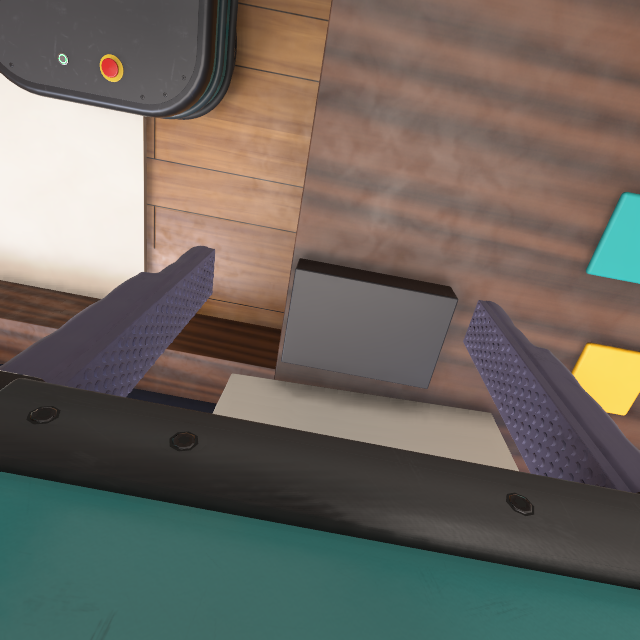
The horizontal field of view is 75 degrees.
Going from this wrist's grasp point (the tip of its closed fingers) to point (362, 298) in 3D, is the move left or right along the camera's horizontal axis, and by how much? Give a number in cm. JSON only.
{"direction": "right", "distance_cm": 3.5}

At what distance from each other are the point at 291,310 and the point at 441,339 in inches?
6.79

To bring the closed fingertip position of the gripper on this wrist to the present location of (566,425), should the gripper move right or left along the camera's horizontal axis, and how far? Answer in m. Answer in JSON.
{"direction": "right", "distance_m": 0.059}

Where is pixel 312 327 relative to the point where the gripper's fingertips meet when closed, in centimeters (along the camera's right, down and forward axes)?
(-2.0, 2.0, 27.0)

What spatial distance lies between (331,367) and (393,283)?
12.4 centimetres

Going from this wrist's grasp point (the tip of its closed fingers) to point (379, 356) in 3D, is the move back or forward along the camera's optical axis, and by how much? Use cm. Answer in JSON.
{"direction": "forward", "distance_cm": 28.0}

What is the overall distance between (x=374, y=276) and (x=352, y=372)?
0.12 m

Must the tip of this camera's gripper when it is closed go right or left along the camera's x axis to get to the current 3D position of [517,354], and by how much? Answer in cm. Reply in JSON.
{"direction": "right", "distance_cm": 6.2}

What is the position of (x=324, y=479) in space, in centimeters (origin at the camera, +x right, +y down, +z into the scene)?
(0.1, 2.6, 6.9)

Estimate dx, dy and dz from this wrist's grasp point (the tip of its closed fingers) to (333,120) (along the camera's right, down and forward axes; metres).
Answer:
(0.002, -0.190, 0.215)

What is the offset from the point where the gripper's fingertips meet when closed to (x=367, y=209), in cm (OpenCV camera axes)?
(4.1, -10.9, 25.0)

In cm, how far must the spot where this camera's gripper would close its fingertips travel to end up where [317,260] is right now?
28.4

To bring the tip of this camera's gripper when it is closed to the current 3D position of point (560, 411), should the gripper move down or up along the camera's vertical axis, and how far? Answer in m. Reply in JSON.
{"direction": "down", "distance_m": 0.039}

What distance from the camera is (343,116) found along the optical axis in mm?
421

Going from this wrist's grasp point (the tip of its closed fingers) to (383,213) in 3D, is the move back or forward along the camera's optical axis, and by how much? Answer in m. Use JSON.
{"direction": "forward", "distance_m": 0.250}

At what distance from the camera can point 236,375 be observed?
21.83 inches

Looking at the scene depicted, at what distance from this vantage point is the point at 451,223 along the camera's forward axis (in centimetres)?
45.8

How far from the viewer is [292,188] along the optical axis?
3.840 feet

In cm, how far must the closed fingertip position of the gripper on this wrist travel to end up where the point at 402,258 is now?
28.9

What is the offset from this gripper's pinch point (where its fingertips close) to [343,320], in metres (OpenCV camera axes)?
(0.015, 0.012, 0.264)
